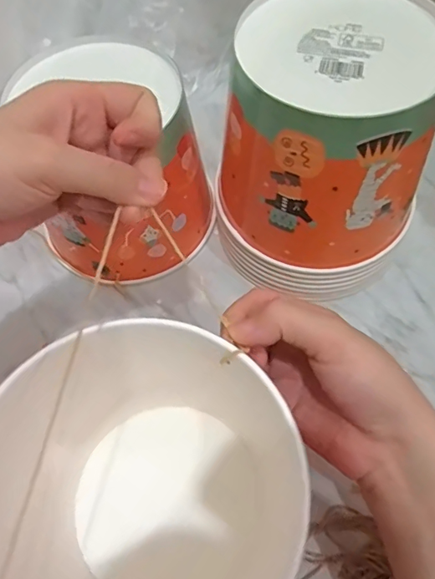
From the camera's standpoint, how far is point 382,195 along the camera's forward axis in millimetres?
301

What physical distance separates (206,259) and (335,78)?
0.19m

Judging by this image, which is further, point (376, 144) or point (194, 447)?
point (194, 447)

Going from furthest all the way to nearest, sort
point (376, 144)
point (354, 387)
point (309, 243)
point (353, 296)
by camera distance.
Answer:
point (353, 296), point (309, 243), point (376, 144), point (354, 387)

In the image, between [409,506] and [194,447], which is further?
[194,447]

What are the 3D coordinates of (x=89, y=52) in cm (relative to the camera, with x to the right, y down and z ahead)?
(-9.9, -18.4, 36.5)

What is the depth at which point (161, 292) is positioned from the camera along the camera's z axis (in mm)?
423

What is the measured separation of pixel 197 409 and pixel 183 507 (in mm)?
67

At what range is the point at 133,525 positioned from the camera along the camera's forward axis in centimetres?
32.0

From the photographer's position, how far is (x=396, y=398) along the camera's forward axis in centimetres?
22.4

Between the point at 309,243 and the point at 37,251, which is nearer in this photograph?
the point at 309,243

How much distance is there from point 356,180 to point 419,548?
0.20m

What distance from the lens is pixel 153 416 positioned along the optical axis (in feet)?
1.15

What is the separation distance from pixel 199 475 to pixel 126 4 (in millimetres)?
424

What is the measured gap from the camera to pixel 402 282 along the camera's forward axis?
40.1 cm

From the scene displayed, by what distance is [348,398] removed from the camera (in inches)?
9.06

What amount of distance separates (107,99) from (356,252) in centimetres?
20.2

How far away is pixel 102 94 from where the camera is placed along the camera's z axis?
0.796ft

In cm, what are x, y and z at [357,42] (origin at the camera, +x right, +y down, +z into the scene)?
(8.7, -15.3, 29.1)

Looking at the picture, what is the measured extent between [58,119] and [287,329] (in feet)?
0.50

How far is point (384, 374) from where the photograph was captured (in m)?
0.23

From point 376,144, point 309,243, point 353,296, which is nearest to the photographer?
point 376,144

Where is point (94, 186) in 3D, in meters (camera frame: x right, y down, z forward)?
(-0.059, -0.049, 0.226)
